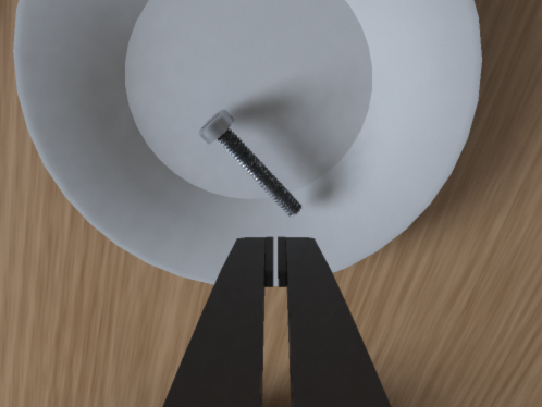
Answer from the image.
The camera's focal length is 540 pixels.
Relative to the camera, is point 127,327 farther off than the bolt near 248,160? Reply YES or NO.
YES
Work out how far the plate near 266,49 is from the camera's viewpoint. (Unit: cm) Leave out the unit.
21.7
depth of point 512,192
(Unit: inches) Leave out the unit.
9.8
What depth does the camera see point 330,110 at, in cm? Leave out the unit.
22.8
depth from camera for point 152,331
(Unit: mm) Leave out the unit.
286
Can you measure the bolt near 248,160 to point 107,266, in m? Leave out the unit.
0.099
